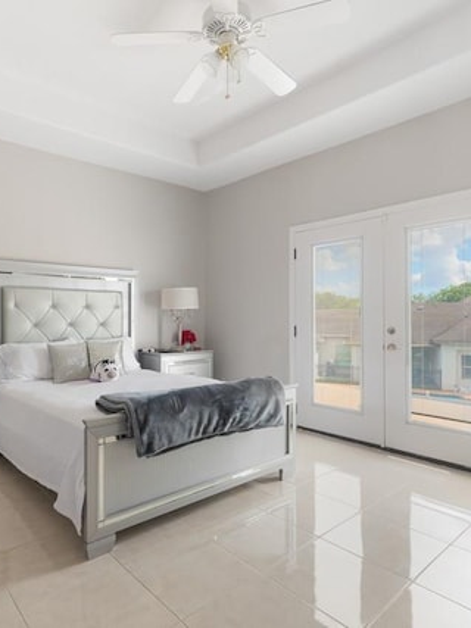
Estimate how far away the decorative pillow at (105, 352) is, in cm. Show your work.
Edge pixels: (87, 352), (121, 352)
Actual span ≈ 30.4 cm
Span in the image = 121 - 87 = 34 px
Focal length ≈ 420 px
Distance = focal length * actual span / span in the image = 420 * 30.4 / 34 = 375.5 cm
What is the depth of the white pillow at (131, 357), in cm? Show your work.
Edge pixels: (123, 337), (132, 371)
Actual span ≈ 34.6 cm
Span in the image = sqrt((132 - 123)^2 + (371 - 337)^2) = 35 px
Distance = focal length * actual span / span in the image = 420 * 34.6 / 35 = 415.2 cm
